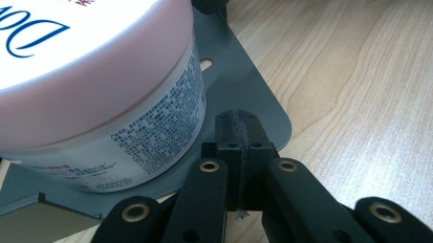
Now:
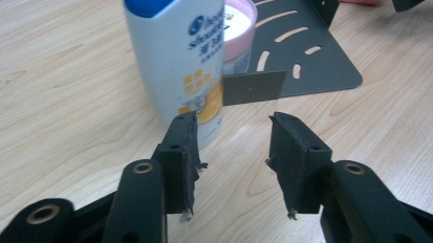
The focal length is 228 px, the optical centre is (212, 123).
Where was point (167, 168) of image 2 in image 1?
on the gripper
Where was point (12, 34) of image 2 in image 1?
out of view
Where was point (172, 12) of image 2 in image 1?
out of view
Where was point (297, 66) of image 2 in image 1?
hidden
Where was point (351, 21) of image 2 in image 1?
out of view
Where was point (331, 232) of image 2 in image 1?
on the gripper
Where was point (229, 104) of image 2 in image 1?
out of view
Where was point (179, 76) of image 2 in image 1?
out of view
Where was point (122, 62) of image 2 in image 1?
out of view
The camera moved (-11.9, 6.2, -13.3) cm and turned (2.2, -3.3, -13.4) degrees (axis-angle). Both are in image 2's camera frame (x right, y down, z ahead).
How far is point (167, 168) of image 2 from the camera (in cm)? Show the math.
Same point in image 1: it moves with the camera, so can't triangulate
Depth by eye ≈ 7.6 cm
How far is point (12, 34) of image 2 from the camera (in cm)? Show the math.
Same point in image 1: out of view, so can't triangulate
Depth by eye ≈ 30.8 cm
